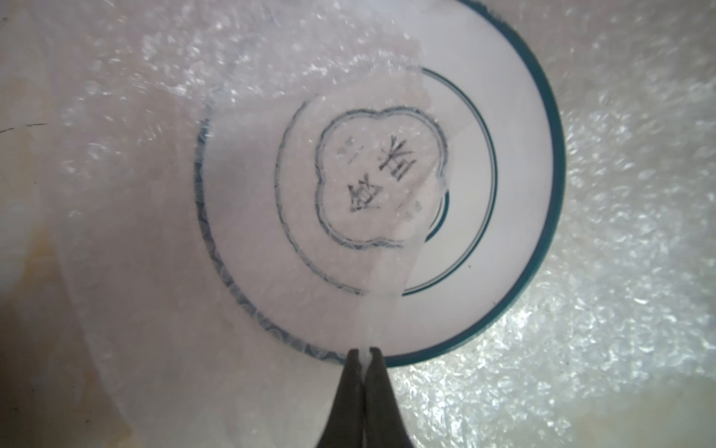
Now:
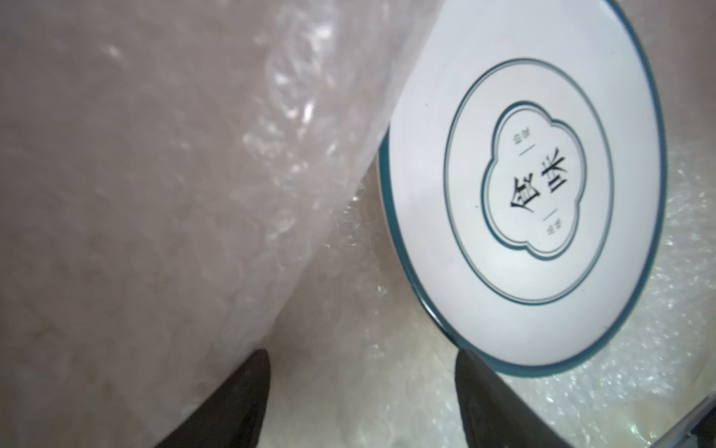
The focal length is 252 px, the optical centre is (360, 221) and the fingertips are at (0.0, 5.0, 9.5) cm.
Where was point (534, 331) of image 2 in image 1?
[411, 319]
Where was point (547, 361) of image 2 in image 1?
[424, 347]
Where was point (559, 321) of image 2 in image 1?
[441, 303]
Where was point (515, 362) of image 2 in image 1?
[392, 354]
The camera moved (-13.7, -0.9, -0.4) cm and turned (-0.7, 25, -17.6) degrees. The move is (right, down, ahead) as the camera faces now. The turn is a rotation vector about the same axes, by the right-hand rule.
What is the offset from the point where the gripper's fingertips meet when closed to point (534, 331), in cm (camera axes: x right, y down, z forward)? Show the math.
Match in image 1: (411, 319)
Lens distortion: small
With the camera's turn undone = (411, 319) rotated by (0.7, -25, 17.6) degrees = (268, 313)
Parallax in x = 268 - 534 = -266 px
Pixels from centre = 268 - 360 = -92 px
Depth = (focal length · move right - pixels from centre · move ahead) / parallax = (252 · (-13.7) - (-92) · (-0.4)) / (-266) = (-3452.4 - 36.8) / (-266) = -3489.2 / (-266) = 13.1 cm
Right of the camera ≈ 9.1 cm
Down from the camera ≈ 5.4 cm
From the fingertips = (right, down, depth) - fingertips = (9.1, 5.4, 13.1) - (0.0, 5.0, 9.5) = (9.1, 0.4, 3.6) cm
Between the fingers? no
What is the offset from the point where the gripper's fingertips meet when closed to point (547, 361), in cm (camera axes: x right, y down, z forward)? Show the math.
Match in image 1: (424, 347)
Lens distortion: small
With the camera's turn undone = (424, 347) rotated by (0.7, -25, 17.6) degrees = (272, 342)
Parallax in x = 272 - 547 = -275 px
Pixels from centre = 272 - 360 = -88 px
Depth = (focal length · move right - pixels from centre · move ahead) / parallax = (252 · (-13.7) - (-88) · (-0.4)) / (-275) = (-3452.4 - 35.2) / (-275) = -3487.6 / (-275) = 12.7 cm
Right of the camera ≈ 9.5 cm
Down from the camera ≈ 6.7 cm
From the fingertips = (right, down, depth) - fingertips = (9.5, 6.7, 12.7) - (0.0, 5.0, 9.5) = (9.5, 1.7, 3.2) cm
Between the fingers? no
